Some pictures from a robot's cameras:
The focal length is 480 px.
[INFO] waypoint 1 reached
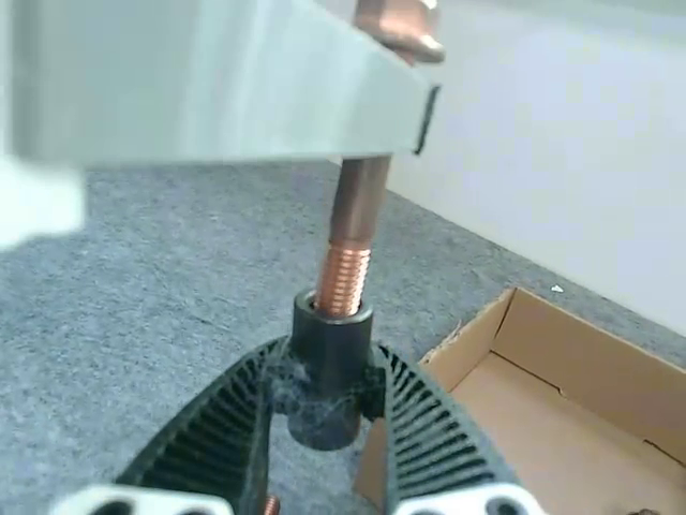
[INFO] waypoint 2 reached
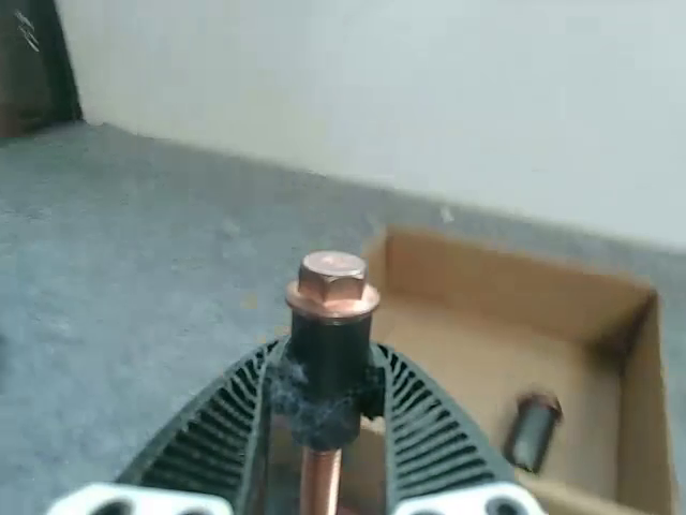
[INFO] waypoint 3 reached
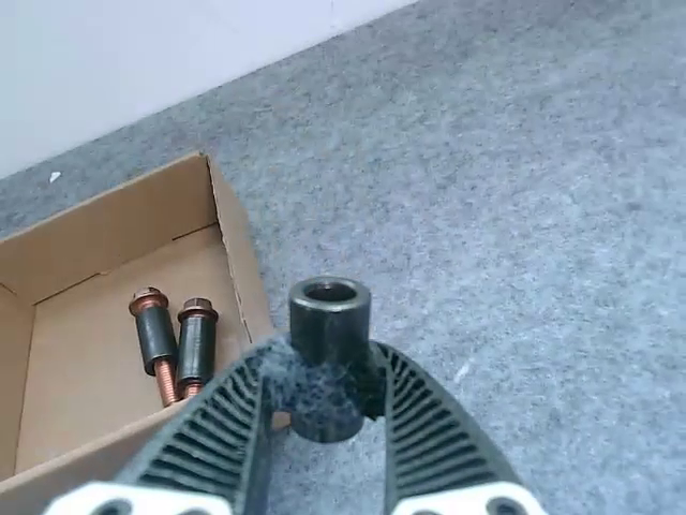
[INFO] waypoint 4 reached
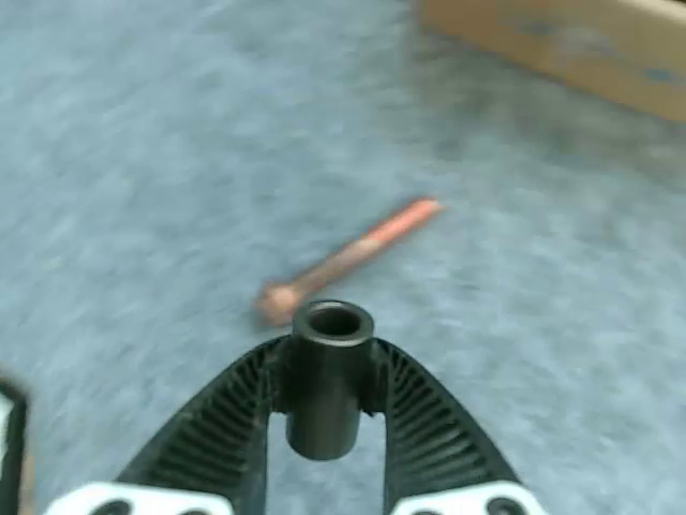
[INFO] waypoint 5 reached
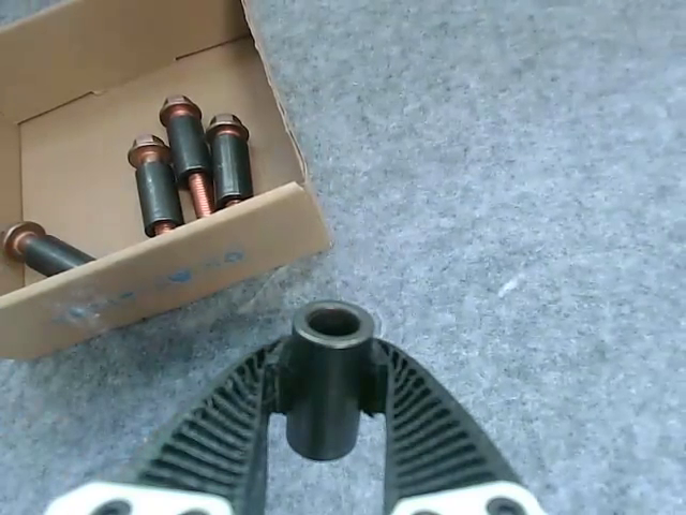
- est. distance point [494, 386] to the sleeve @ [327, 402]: 4 in
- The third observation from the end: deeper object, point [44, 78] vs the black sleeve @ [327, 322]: Point [44, 78]
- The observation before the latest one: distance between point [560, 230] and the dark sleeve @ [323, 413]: 5 in
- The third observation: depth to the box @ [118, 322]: 11 in
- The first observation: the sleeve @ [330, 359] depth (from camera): 4 in
